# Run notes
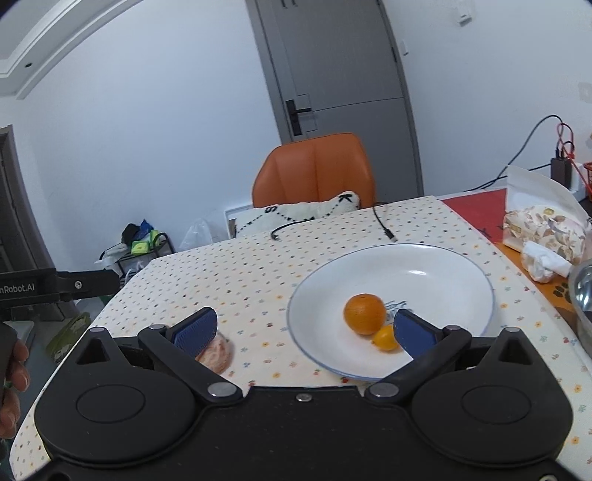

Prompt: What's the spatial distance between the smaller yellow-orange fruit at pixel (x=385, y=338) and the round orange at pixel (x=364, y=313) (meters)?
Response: 0.031 meters

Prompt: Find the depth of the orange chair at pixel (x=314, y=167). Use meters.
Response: 1.011 meters

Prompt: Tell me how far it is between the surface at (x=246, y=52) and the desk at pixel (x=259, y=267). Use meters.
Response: 1.628 meters

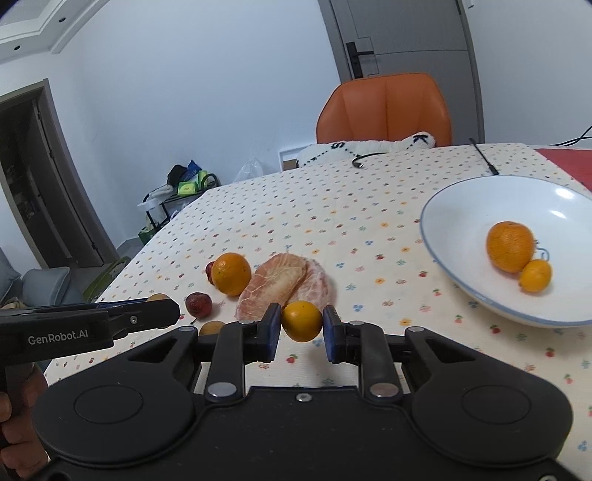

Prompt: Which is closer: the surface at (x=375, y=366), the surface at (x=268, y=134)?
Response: the surface at (x=375, y=366)

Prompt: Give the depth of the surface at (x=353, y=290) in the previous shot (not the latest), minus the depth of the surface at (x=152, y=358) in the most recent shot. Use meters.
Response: 0.256 meters

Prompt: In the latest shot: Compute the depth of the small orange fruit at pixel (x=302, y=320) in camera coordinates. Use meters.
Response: 0.127 meters

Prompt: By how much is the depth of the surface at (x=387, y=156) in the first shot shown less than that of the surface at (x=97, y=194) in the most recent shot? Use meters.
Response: 0.416 meters

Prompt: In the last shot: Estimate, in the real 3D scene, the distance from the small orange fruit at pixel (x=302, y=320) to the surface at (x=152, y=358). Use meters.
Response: 0.072 meters

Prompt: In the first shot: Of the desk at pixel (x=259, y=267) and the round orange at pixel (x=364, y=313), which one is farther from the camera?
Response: the desk

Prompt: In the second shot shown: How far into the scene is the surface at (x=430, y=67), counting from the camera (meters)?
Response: 1.286 meters

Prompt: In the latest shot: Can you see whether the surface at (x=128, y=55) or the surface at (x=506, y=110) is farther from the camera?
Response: the surface at (x=128, y=55)

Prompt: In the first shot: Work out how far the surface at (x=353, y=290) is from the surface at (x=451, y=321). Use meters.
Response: 0.126 meters

